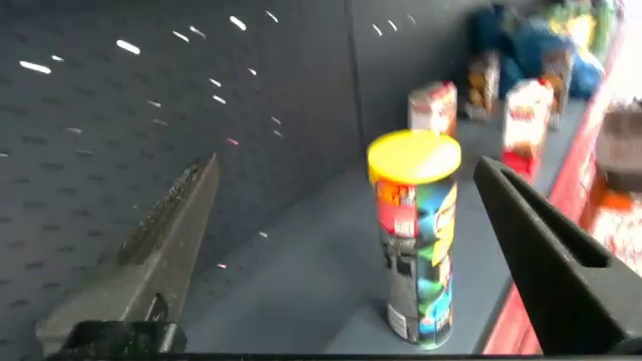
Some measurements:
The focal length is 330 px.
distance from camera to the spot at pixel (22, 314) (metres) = 0.305
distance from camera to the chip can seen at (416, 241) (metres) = 0.274
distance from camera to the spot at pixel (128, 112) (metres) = 0.315
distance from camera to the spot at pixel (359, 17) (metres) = 0.502
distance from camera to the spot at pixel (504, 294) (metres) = 0.398
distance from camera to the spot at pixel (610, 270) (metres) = 0.077
